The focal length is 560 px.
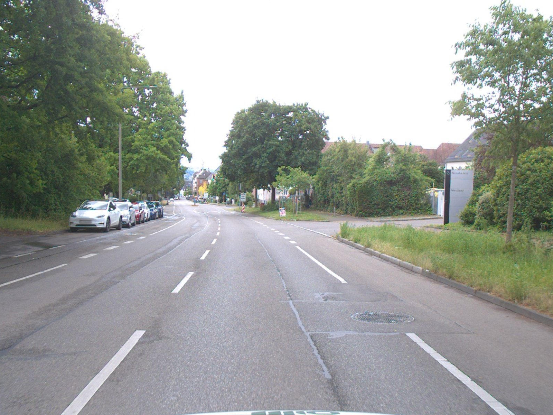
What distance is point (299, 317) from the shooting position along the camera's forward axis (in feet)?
25.4

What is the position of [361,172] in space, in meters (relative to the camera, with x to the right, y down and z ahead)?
(7.83, -3.04, 51.48)

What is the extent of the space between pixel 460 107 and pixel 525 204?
11.1 metres

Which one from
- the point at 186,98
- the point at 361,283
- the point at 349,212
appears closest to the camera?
the point at 361,283

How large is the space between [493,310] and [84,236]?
20.8 meters

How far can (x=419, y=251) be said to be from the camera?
1402 cm

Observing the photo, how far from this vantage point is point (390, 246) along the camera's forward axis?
17810 millimetres

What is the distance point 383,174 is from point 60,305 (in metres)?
41.7

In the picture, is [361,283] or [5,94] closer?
[361,283]

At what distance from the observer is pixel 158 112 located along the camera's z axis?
58.4m

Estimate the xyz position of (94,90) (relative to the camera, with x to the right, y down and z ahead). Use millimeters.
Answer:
(-7851, -4786, 23854)

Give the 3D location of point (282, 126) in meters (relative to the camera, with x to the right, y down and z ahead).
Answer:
(0.83, -9.94, 71.47)

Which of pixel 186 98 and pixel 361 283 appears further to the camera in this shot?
pixel 186 98

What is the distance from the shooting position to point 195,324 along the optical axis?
7012 millimetres

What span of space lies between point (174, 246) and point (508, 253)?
12064 mm

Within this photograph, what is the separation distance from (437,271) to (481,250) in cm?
202

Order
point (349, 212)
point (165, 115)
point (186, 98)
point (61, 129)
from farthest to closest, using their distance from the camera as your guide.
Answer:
1. point (186, 98)
2. point (165, 115)
3. point (349, 212)
4. point (61, 129)

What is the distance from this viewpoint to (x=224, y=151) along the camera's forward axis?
6980cm

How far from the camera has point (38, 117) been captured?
1056 inches

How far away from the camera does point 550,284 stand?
9.10 m

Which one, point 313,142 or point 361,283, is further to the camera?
point 313,142

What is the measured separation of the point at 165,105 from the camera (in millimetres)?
60688

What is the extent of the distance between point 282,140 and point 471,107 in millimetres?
61897
